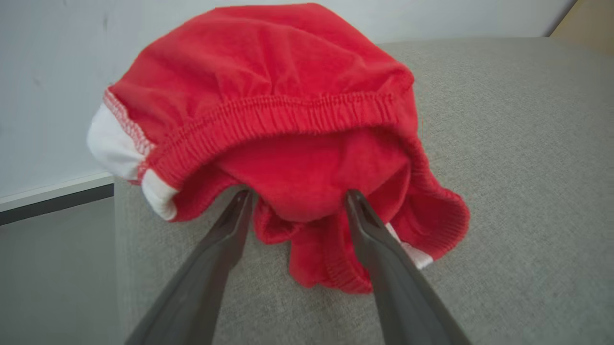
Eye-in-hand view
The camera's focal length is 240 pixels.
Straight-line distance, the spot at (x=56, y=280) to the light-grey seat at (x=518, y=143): 66.7 cm.
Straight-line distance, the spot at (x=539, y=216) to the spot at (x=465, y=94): 12.0 cm.
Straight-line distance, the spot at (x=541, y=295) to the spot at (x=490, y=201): 5.4 cm.
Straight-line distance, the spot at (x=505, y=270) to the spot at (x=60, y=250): 64.2 cm.
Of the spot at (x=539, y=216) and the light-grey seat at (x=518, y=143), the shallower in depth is the spot at (x=539, y=216).
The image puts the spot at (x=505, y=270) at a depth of 11.5 cm.
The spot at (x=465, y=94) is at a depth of 19.8 cm.
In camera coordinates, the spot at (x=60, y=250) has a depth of 40.9 cm.
